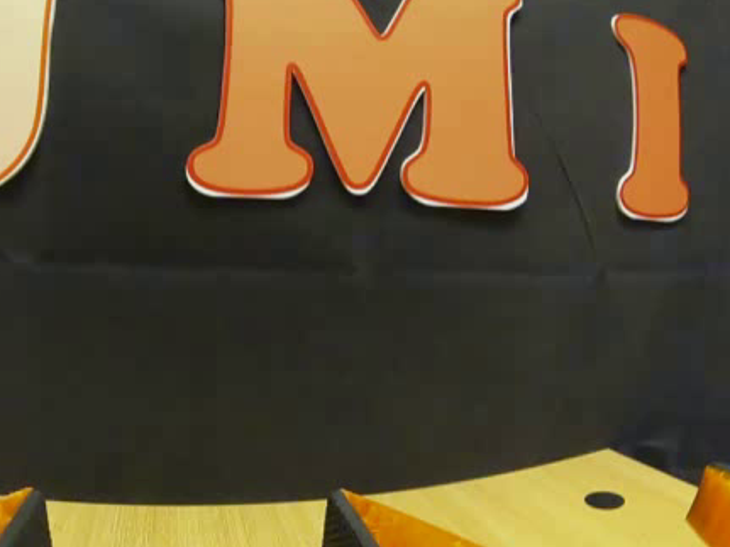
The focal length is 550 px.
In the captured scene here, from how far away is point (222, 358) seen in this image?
550mm

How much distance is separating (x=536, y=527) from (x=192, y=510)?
0.444m

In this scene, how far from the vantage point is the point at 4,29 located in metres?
0.413

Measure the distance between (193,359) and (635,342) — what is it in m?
0.633

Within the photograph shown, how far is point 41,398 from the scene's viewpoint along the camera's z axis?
0.491 m

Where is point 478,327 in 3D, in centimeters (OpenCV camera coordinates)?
(13.9, 7.2, 63.8)

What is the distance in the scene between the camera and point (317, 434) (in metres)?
0.604

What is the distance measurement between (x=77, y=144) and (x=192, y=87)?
0.136 m

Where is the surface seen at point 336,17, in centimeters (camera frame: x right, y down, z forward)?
(-1.2, -31.2, 53.2)

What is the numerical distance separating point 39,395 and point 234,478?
250mm

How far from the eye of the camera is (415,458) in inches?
25.36

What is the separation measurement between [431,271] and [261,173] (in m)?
0.230

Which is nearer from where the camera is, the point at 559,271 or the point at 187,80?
the point at 187,80

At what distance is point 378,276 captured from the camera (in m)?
0.600

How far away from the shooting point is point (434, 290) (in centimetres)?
62.2

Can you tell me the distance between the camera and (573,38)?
2.074 ft

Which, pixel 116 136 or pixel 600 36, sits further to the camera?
pixel 600 36

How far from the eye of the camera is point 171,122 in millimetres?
494

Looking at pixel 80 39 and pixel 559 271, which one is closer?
pixel 80 39

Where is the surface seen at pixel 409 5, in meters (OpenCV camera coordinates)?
(0.074, -0.342, 0.558)
